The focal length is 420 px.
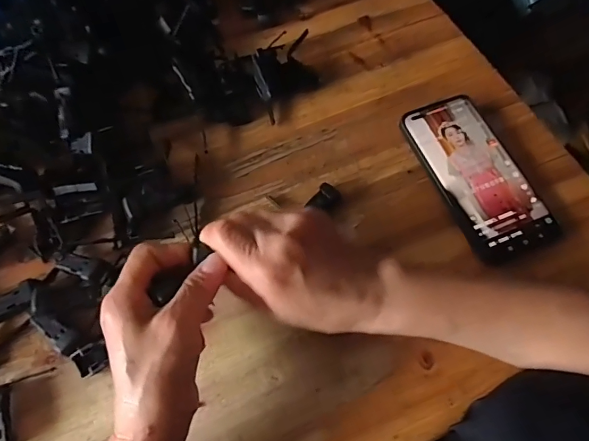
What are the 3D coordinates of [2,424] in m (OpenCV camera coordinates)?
(-0.201, 0.141, 0.292)

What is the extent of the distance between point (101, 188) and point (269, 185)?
0.146m

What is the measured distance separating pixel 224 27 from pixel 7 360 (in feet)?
1.253

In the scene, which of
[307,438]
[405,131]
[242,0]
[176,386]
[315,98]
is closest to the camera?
[176,386]

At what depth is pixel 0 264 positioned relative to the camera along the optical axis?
1.186ft

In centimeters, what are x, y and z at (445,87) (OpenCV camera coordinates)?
(15.7, -13.8, 43.9)

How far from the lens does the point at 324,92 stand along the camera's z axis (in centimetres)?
44.2

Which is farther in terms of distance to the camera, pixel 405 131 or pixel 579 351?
pixel 405 131

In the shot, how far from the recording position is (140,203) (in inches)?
14.08

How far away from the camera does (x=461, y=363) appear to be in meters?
0.312

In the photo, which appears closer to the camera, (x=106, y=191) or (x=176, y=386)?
(x=176, y=386)

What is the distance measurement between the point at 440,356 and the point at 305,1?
0.421 metres

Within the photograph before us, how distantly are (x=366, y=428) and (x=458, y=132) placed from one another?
272 millimetres

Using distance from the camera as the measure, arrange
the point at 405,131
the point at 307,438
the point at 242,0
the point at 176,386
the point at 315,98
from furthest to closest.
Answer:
the point at 242,0, the point at 315,98, the point at 405,131, the point at 307,438, the point at 176,386

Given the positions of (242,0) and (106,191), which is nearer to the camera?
(106,191)

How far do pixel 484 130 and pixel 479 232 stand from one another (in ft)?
0.349

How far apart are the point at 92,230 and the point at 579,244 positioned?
0.419 metres

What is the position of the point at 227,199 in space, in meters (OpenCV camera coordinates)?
(-0.061, -0.019, 0.389)

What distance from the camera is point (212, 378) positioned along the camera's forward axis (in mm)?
318

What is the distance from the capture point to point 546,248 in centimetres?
35.3

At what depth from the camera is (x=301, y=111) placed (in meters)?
0.432

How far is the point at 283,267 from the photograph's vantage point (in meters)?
0.249

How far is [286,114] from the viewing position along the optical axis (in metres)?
0.431
